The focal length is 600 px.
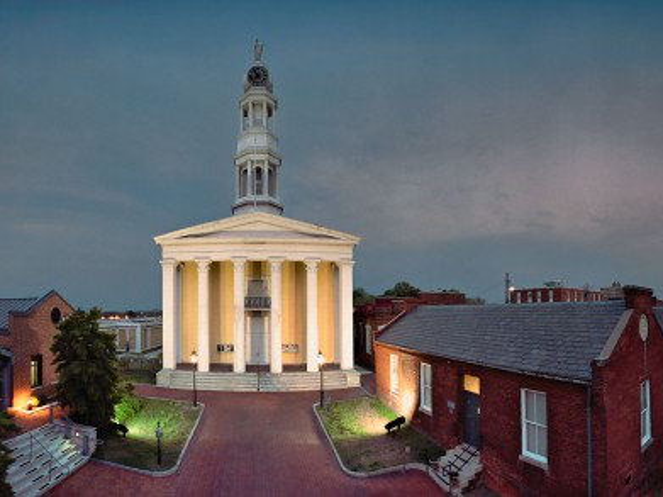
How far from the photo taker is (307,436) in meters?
23.1

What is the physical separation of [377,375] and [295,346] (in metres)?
9.82

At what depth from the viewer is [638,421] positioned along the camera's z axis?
1777 centimetres

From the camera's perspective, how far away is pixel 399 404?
25800 mm

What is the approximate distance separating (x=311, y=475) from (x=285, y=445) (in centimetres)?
322

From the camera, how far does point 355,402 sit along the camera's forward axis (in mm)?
28631

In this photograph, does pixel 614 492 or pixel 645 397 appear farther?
pixel 645 397

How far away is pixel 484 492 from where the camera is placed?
18181mm

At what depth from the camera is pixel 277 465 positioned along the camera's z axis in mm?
19602

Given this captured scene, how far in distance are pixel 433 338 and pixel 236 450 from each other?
8.54 metres

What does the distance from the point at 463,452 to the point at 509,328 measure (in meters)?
4.21

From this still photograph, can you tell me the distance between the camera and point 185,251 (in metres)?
35.4

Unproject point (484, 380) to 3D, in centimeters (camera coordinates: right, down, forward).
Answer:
(437, 395, 1878)

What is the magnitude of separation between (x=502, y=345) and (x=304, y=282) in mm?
21677

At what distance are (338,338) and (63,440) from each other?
20247mm

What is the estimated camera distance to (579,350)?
1638 cm

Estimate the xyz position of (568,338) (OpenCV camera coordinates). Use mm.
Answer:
(6252, 2444, 17375)

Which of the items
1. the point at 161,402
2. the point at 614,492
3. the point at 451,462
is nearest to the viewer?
the point at 614,492

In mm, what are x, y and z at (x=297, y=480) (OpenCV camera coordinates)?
(-1169, 7025, 18282)

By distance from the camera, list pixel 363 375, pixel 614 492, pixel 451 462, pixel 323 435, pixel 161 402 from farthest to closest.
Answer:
pixel 363 375
pixel 161 402
pixel 323 435
pixel 451 462
pixel 614 492

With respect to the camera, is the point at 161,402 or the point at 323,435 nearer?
the point at 323,435

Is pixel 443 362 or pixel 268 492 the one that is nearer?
pixel 268 492

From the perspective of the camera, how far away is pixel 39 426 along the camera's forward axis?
20863mm
